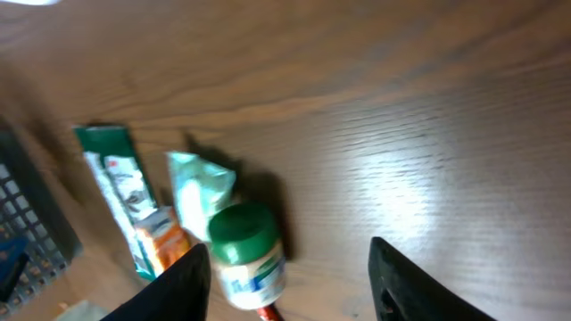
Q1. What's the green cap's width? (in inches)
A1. 2.4 in

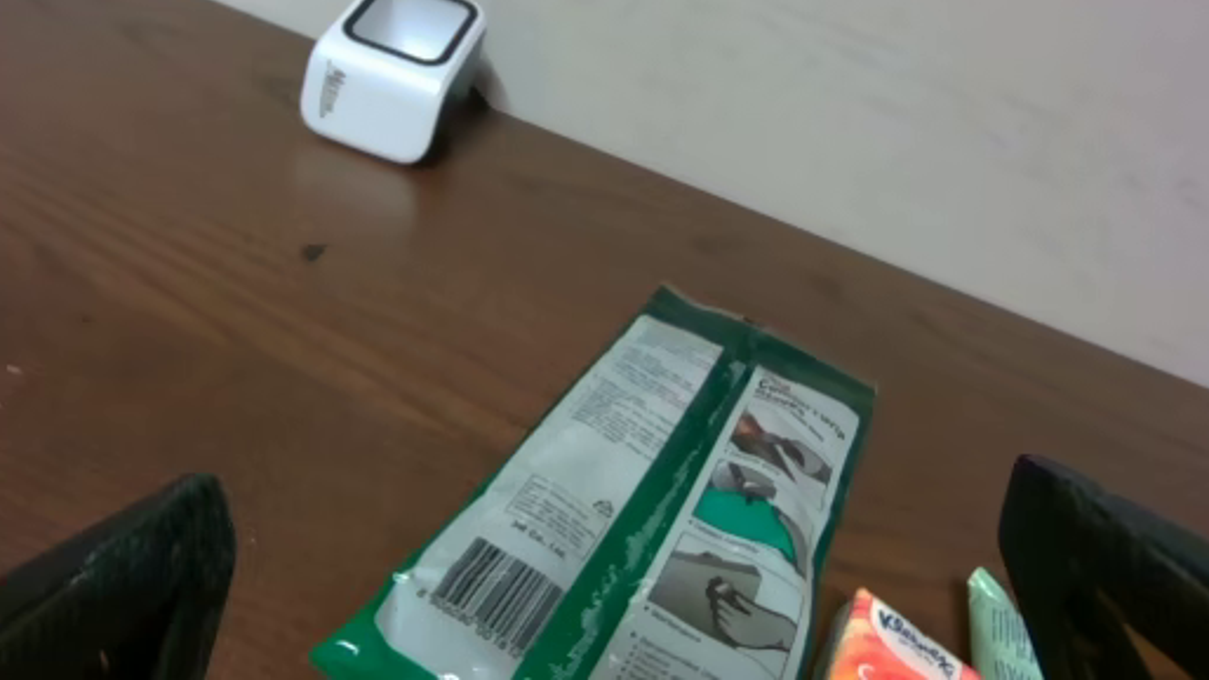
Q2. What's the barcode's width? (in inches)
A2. 1.4 in

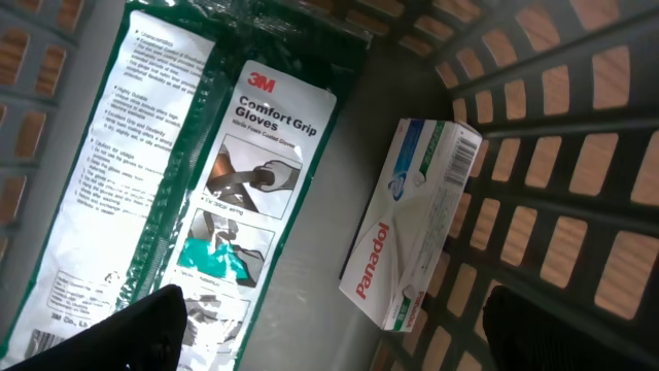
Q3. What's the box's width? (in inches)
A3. 2.1 in

